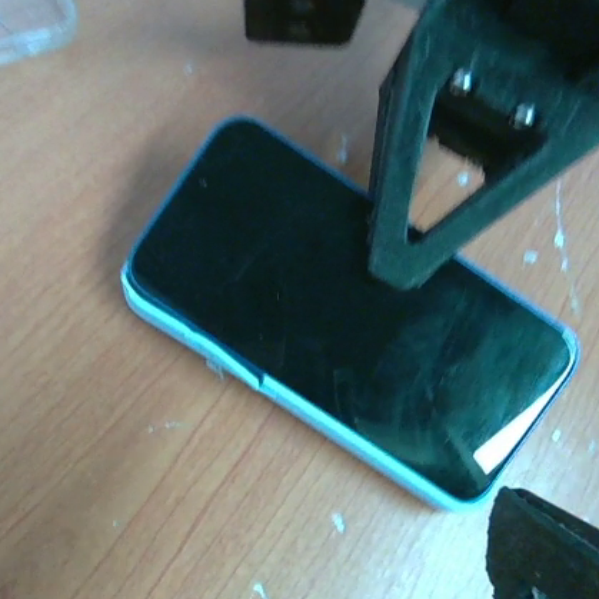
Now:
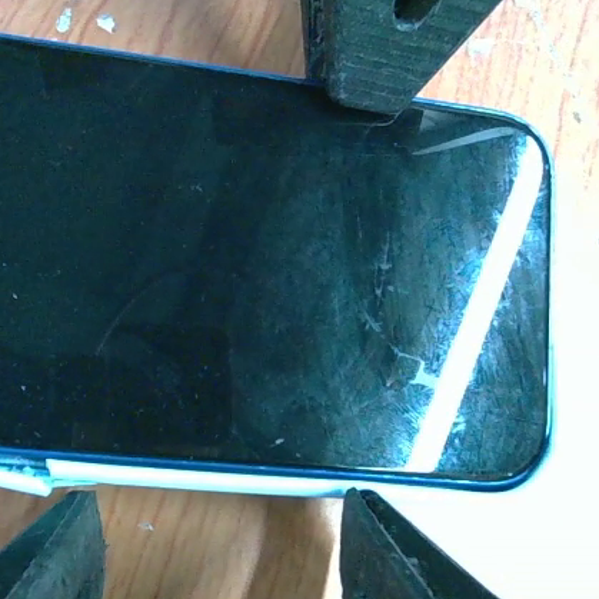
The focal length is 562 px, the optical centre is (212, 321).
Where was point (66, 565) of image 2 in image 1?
on the gripper
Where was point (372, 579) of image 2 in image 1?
on the gripper
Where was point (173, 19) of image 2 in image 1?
hidden
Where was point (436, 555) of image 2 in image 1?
on the gripper
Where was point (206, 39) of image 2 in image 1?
hidden
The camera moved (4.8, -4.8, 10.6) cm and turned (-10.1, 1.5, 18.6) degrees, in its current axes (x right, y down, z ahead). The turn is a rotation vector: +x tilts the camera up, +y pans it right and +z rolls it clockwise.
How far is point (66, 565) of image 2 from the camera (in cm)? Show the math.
In image 1: it moves with the camera, so can't triangulate
Depth: about 7.5 cm
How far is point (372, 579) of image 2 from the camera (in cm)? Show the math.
In image 1: it moves with the camera, so can't triangulate
Depth: about 7.7 cm
